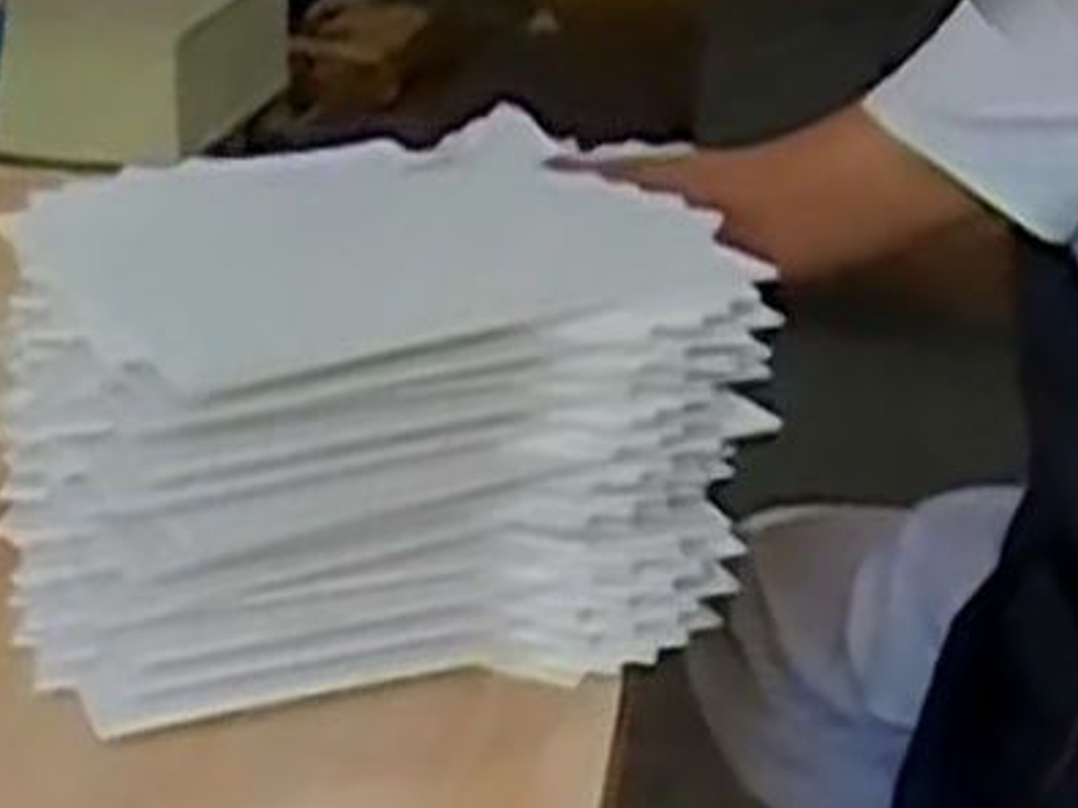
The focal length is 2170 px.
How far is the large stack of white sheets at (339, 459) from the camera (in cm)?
98.1
